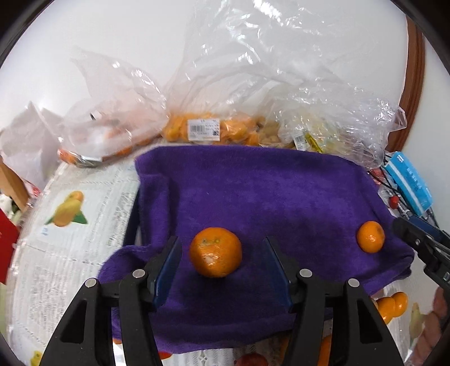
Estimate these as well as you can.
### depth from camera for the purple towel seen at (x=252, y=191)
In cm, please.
21.2 centimetres or so.

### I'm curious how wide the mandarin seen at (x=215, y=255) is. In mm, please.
Around 41 millimetres across.

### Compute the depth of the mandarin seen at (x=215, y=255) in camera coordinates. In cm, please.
Depth: 12.3 centimetres.

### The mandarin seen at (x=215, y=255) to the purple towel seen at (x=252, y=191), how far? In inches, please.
That's roughly 4.4 inches.

